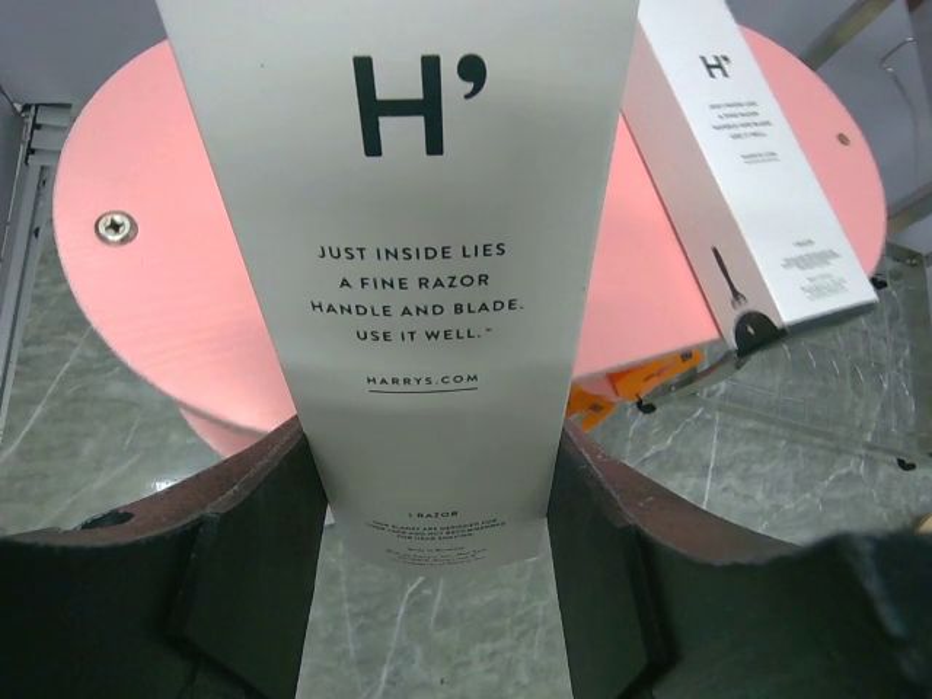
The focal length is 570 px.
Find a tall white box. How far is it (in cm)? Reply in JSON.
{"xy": [778, 270], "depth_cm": 22.3}
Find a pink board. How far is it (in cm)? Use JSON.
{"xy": [166, 297], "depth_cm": 18.8}
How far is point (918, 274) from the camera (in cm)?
80.7
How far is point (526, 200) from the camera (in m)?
0.079
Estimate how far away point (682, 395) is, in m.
0.660
